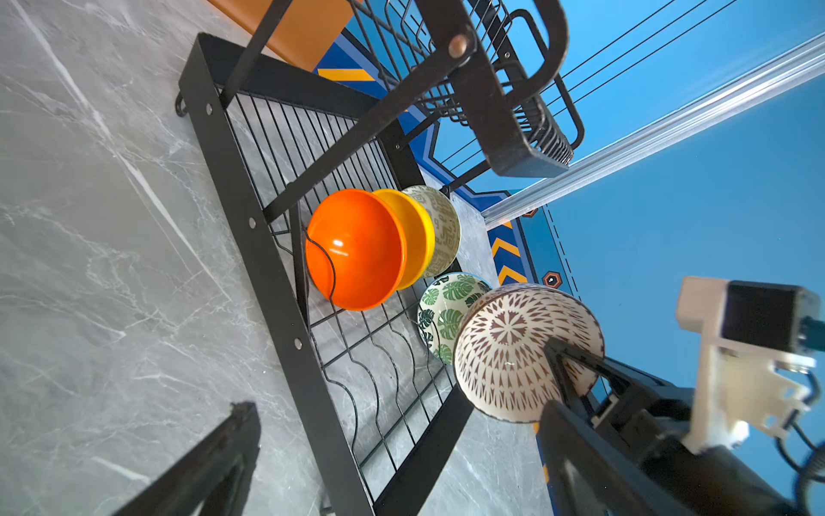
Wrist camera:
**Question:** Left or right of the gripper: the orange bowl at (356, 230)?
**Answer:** Hmm, left.

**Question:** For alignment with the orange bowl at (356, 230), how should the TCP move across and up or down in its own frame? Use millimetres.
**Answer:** Move the gripper 49 millimetres left and 29 millimetres down.

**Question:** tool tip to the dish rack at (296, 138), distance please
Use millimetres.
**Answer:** 359 millimetres in a straight line.

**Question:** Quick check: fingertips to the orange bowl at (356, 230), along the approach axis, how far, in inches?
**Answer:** The orange bowl at (356, 230) is 8.7 inches ahead.

